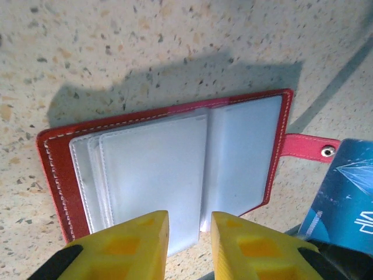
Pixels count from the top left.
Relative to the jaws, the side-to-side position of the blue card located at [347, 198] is 8.8cm to the right.
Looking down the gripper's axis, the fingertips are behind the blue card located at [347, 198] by 3.1cm.
